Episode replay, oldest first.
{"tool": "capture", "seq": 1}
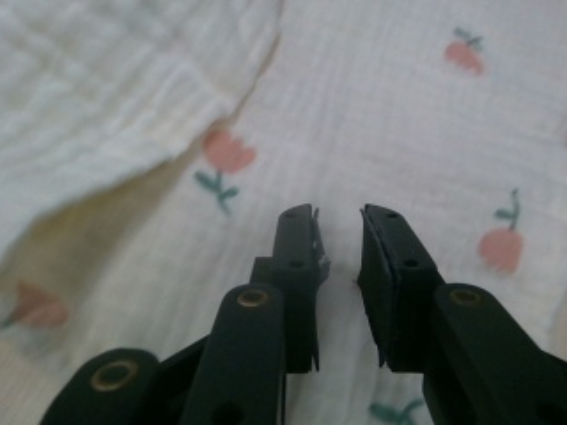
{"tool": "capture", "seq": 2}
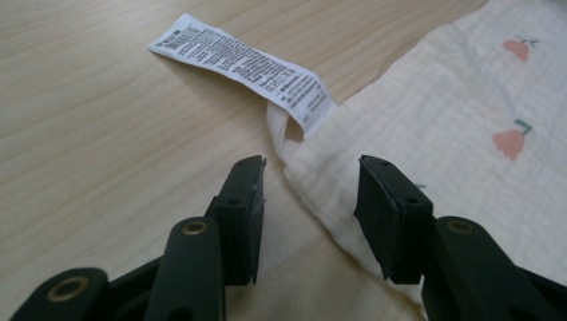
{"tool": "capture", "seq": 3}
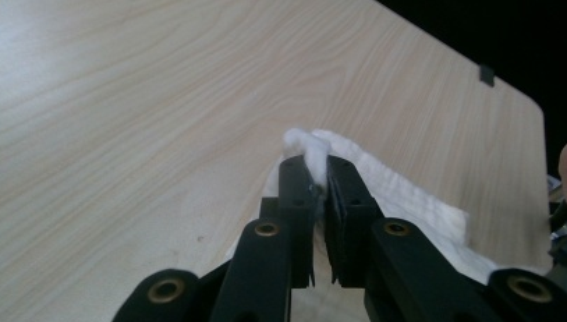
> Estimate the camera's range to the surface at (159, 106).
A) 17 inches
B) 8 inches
B) 8 inches
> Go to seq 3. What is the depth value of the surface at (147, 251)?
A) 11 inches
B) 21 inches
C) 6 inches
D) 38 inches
C) 6 inches
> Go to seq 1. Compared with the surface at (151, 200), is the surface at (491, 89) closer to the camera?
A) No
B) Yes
A) No
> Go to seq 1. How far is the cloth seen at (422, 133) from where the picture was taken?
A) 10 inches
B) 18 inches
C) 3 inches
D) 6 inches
D) 6 inches
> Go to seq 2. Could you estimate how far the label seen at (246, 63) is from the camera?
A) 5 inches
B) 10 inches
A) 5 inches
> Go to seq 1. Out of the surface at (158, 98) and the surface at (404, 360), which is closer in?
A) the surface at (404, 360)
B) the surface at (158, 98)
A) the surface at (404, 360)
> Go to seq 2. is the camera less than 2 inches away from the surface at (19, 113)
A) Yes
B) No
B) No
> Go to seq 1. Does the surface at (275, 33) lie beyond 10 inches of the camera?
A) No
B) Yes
A) No
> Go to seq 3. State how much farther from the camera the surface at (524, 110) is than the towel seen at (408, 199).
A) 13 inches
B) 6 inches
B) 6 inches
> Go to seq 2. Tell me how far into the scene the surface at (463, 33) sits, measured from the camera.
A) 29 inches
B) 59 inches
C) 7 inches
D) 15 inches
C) 7 inches
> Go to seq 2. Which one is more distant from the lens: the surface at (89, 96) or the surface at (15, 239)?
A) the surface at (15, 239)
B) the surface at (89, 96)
B) the surface at (89, 96)
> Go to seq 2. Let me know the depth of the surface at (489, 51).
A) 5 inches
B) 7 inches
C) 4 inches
B) 7 inches
